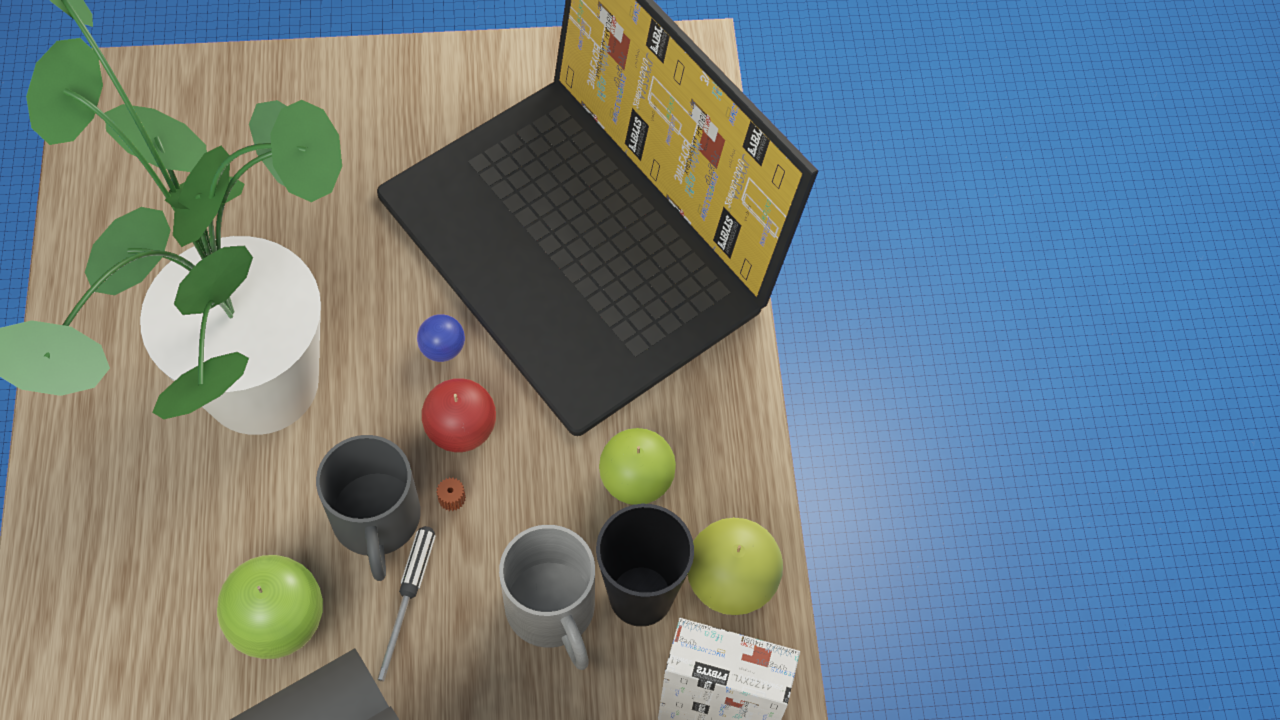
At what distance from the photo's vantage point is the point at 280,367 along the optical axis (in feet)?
4.133

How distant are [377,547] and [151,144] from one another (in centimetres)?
36.5

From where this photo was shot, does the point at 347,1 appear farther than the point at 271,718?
Yes

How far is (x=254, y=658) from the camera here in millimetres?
1285

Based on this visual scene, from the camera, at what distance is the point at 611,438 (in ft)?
4.386

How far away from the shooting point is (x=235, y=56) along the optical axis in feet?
5.123

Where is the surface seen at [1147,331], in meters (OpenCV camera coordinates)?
(0.732, -0.041, 2.255)

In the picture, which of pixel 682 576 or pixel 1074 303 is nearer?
pixel 682 576

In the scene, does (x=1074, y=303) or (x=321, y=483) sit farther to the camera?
(x=1074, y=303)

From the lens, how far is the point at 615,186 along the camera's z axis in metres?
1.488

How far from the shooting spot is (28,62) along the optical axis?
2416mm

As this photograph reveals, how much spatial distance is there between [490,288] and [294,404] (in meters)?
0.212

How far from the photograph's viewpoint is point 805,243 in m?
2.306

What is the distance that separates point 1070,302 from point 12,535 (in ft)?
4.968

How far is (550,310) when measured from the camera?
1.427 metres

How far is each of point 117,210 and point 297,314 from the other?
1.003ft

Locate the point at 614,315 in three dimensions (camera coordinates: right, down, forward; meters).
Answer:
(-0.023, -0.041, 1.425)
